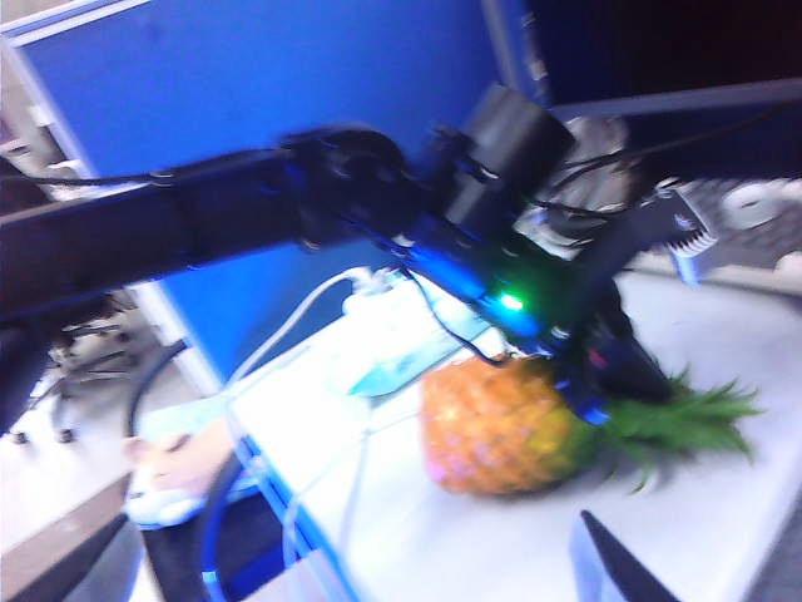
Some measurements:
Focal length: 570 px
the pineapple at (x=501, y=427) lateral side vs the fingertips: Right.
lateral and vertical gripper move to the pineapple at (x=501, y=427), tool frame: Right by 0.070 m / down by 0.205 m.
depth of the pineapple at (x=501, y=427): 0.402 m.
